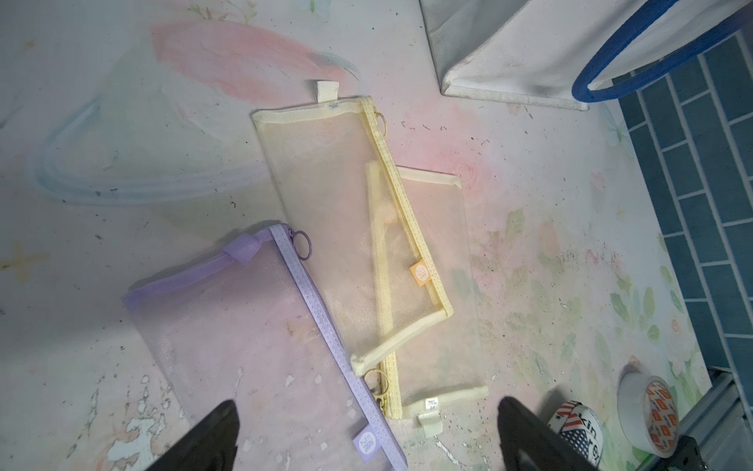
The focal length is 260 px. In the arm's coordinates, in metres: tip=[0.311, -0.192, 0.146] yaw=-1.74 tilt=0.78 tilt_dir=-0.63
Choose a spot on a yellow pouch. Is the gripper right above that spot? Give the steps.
Yellow pouch: pixel (338, 205)
Spot straight below the gripper: (302, 352)
Error right in the picture: about 0.027 m
Error up in the picture: about 0.122 m
Picture right, in the arm's axes = (cos(yaw), sin(yaw)) = (cos(-1.74), sin(-1.74)) = (-0.168, -0.986)
Picture up, in the arm's axes = (-sin(yaw), cos(yaw)) = (0.986, -0.168)
Move = error right * picture right + error up * picture up = 0.027 * (-0.168, -0.986) + 0.122 * (0.986, -0.168) = (0.116, -0.047) m
New position = tip + move = (0.311, -0.192) + (0.116, -0.047) = (0.427, -0.239) m
Length of the move = sqrt(0.116^2 + (-0.047)^2) = 0.125 m
Lined up (within 0.02 m)? 0.125 >= 0.02, so no
